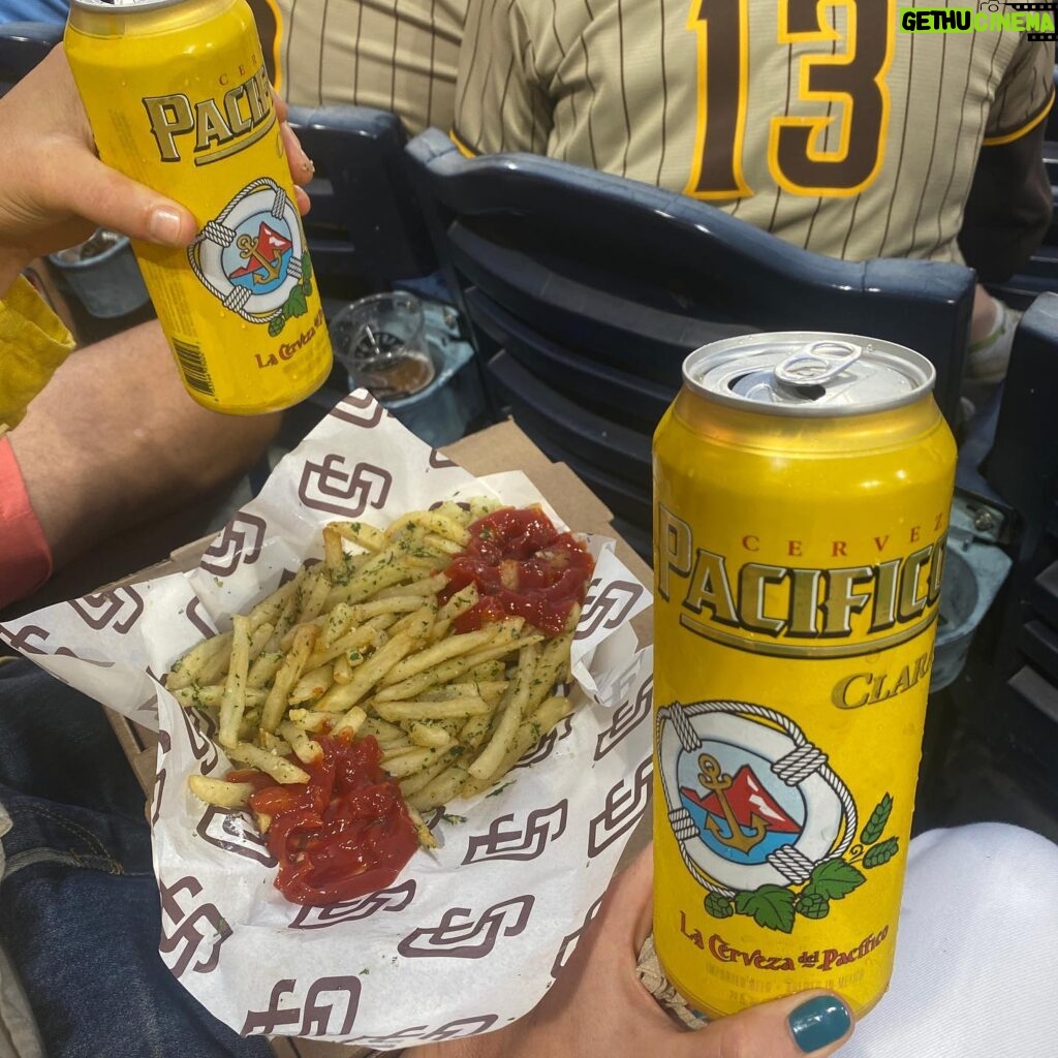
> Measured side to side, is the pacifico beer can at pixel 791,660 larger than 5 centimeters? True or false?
True
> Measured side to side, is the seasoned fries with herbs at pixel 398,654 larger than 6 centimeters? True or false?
True
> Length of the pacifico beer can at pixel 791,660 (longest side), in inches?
6.6 inches
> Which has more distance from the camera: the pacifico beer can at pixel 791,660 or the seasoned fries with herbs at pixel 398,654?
The seasoned fries with herbs
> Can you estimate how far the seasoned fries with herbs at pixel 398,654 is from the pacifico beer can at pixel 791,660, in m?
0.252 meters
